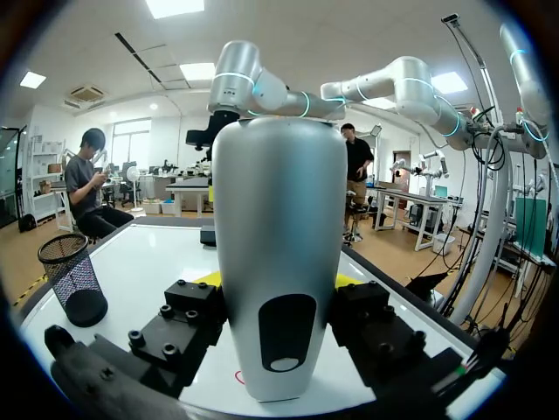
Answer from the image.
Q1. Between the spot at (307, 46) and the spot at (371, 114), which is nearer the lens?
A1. spot at (307, 46)

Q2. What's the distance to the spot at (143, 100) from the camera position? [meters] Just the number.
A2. 2.8

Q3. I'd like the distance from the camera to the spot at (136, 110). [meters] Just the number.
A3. 3.3

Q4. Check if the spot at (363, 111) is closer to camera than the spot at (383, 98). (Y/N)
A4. N.

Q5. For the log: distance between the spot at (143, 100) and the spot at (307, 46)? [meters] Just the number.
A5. 3.6

